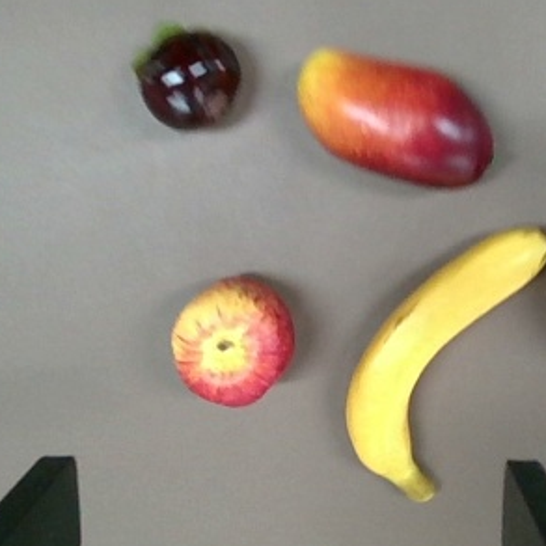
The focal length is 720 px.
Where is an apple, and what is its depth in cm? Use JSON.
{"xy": [232, 332], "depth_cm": 41.1}
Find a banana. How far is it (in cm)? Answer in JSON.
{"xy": [505, 261], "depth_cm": 42.4}
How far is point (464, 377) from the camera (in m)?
0.470
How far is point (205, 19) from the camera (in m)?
0.454
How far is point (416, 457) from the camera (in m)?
0.477
